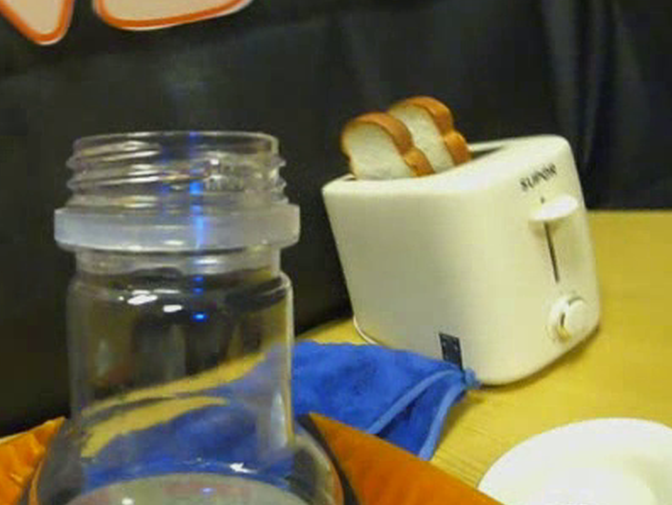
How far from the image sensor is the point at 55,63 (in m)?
0.392

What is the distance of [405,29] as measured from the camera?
57.2 centimetres

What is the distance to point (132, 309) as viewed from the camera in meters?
0.075

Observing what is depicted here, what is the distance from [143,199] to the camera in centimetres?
7.6

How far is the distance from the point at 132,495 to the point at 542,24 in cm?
75.3

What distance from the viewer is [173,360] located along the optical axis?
0.077 m

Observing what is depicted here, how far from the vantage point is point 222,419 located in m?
0.082

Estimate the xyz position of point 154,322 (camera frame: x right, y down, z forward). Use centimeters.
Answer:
(-2.6, 1.2, 7.6)

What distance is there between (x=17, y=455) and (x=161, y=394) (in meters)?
0.048

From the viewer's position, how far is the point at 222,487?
8.1 cm

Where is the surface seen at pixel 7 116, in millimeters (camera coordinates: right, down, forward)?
(-272, -127, 378)

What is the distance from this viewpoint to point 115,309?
0.075 meters

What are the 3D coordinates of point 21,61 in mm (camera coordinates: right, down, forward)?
(-263, -183, 375)

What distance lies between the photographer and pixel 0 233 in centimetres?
38.6
